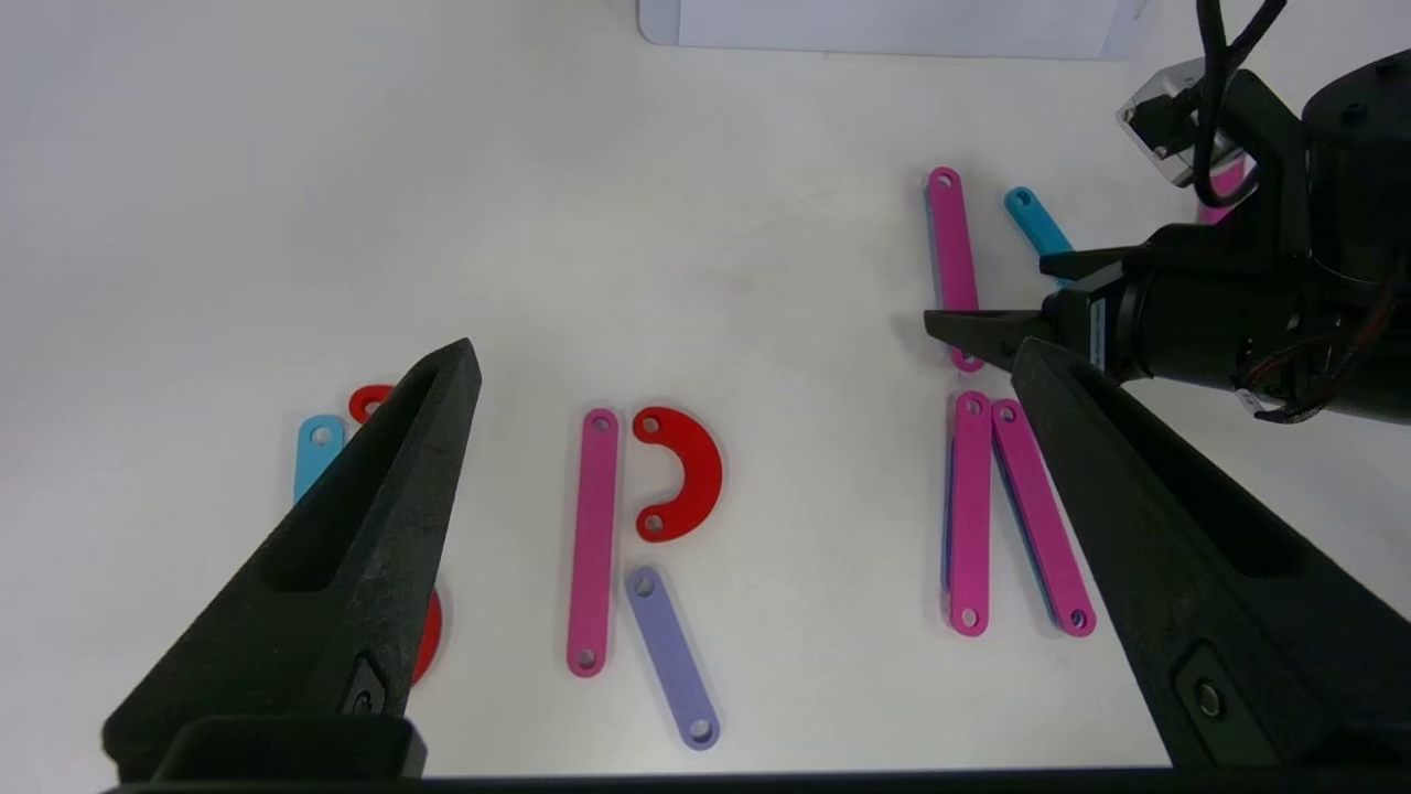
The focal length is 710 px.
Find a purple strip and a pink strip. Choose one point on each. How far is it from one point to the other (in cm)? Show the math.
Purple strip: at (668, 648), depth ≈ 33.8 cm
Pink strip: at (590, 597), depth ≈ 33.8 cm
Gap in the image plane ≈ 4.5 cm
Depth gap = 33.8 - 33.8 = 0.0 cm
Straight-line distance = √(gap in the image plane² + depth gap²) = √(4.5² + 0.0²) = 4.5 cm
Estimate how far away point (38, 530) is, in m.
0.32
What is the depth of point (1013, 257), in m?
0.44
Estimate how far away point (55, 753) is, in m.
0.29
